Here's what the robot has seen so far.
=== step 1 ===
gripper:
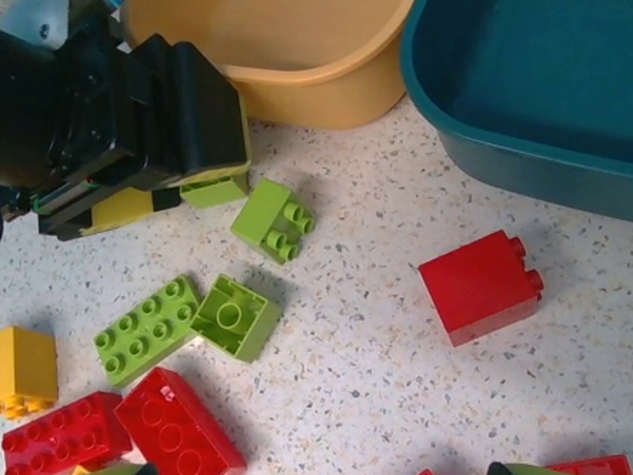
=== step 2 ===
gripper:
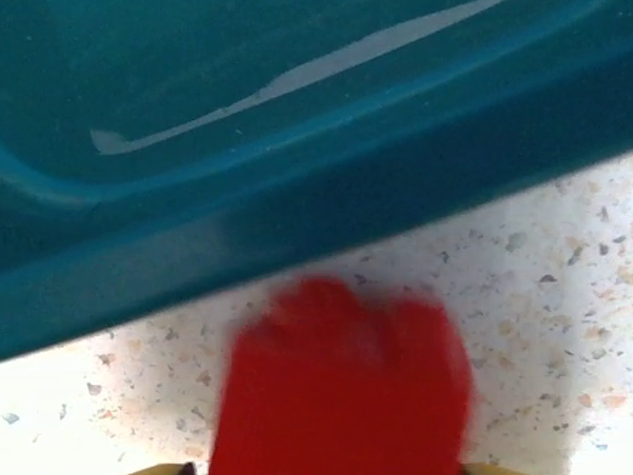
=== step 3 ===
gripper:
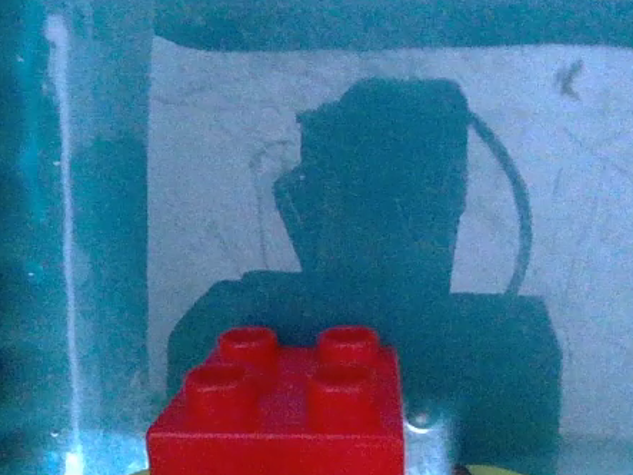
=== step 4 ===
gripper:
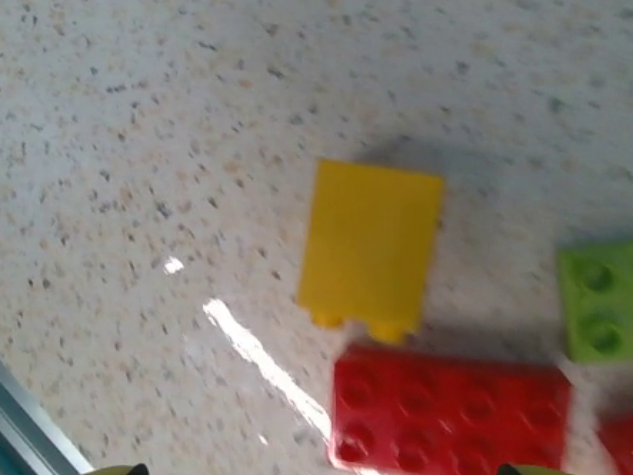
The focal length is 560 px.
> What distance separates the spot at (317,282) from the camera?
Roughly 142 millimetres from the viewpoint.
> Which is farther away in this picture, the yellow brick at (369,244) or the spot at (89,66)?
I'd go with the spot at (89,66).
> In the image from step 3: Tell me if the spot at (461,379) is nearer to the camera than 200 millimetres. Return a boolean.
True
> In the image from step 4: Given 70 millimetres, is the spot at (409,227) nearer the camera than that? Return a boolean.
False
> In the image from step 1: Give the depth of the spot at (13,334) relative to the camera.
It's about 295 millimetres away.
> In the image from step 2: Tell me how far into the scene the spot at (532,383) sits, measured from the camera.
Looks like 94 millimetres.
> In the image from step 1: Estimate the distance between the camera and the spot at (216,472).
Close to 239 millimetres.
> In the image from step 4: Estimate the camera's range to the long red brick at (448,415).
Roughly 145 millimetres from the viewpoint.
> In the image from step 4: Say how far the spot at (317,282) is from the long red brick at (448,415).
50 millimetres
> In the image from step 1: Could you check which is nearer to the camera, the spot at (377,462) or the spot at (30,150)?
The spot at (30,150), by the look of it.
